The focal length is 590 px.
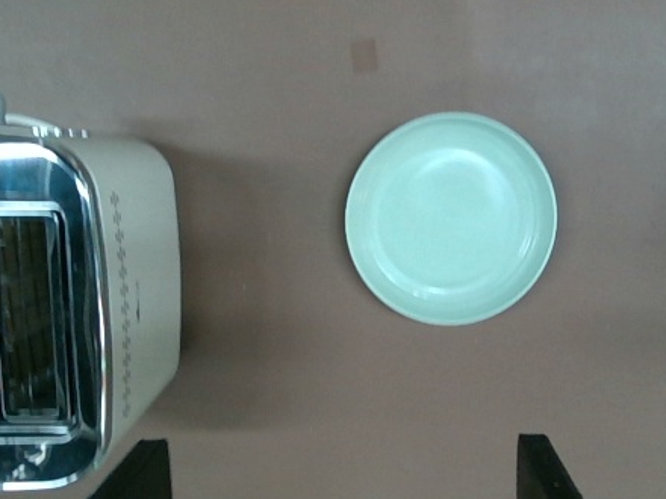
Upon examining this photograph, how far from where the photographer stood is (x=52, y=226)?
398 mm

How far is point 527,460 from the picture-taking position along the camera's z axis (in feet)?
0.446

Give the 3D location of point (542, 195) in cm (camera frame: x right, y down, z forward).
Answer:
(20.0, -5.1, 54.2)

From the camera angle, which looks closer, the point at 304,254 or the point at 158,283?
the point at 158,283

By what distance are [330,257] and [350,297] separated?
0.145 ft

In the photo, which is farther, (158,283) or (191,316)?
(191,316)

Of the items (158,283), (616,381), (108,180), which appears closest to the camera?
(108,180)

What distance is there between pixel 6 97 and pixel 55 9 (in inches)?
3.70

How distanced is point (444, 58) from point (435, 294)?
0.226 meters

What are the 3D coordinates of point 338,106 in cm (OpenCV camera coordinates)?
(0.6, -13.6, 55.5)

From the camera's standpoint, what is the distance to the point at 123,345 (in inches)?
17.35

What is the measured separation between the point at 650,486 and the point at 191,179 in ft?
1.880

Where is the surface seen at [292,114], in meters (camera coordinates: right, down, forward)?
(-0.037, -0.129, 0.558)

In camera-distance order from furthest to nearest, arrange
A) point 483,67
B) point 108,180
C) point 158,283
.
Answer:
point 483,67 > point 158,283 > point 108,180

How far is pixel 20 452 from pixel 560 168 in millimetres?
506

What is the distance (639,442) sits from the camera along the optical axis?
59.6 cm

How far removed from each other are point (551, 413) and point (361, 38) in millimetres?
423

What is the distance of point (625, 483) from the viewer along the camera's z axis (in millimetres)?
605

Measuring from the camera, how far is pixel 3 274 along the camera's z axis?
41.4 centimetres

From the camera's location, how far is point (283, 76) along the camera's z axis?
553mm

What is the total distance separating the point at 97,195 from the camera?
0.403m

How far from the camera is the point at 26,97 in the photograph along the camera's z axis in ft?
1.866

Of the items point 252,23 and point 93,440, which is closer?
point 93,440
